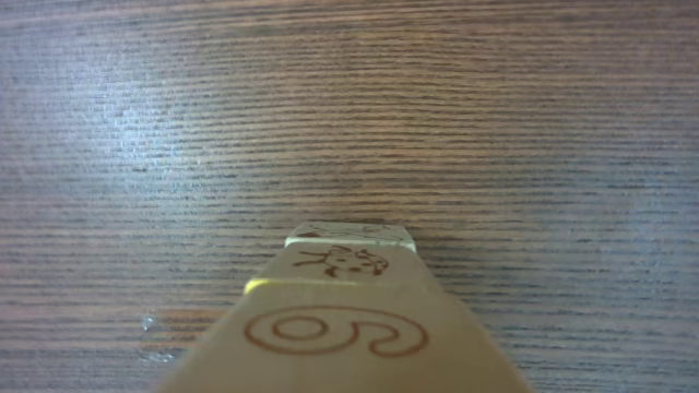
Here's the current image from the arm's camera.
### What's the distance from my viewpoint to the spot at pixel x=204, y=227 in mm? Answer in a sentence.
It's about 115mm away.

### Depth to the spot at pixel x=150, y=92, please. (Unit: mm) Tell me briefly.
Roughly 114mm.

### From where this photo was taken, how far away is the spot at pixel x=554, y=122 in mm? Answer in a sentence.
I'd say 109mm.

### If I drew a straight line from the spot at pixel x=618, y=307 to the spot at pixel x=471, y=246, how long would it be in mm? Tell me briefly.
Looks like 51mm.

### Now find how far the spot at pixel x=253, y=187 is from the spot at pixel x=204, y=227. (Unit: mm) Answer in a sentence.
The distance is about 21mm.

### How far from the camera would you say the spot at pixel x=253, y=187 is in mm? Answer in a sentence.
It's 114mm away.

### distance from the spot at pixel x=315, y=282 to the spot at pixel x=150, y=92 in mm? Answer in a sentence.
My estimate is 92mm.

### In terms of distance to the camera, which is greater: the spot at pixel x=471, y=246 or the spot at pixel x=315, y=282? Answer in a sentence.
I think the spot at pixel x=471, y=246.

